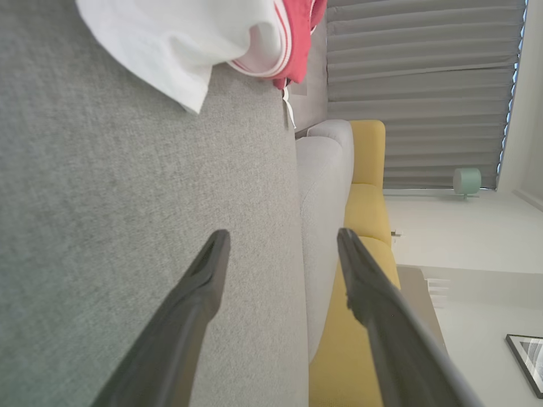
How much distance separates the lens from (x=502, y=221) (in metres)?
2.443

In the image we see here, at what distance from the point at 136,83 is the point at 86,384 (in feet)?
0.391

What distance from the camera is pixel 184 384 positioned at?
64 millimetres

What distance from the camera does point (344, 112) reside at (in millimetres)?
3469

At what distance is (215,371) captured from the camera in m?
0.173

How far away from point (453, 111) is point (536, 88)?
0.816m

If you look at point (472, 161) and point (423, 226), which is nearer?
point (423, 226)

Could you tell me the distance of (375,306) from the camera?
74mm

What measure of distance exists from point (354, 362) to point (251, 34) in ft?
3.230

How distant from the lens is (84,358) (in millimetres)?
99

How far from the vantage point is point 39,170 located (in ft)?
0.284

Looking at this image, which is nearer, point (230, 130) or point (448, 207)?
point (230, 130)

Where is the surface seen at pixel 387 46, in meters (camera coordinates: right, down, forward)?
(1.306, -1.771, 3.095)

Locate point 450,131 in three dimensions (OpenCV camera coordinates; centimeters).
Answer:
(213.2, -85.5, 321.9)

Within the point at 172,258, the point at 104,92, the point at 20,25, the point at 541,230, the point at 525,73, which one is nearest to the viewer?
the point at 20,25

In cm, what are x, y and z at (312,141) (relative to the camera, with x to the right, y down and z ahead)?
(20.3, -30.7, 137.3)

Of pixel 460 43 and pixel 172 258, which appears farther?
pixel 460 43

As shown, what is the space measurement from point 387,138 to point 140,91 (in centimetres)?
372.7

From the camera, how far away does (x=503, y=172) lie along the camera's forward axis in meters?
3.156

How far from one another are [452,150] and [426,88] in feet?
2.673

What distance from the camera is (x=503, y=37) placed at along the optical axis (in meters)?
2.766

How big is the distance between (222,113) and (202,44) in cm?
5.5

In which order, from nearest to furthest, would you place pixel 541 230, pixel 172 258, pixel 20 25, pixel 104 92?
pixel 20 25
pixel 104 92
pixel 172 258
pixel 541 230
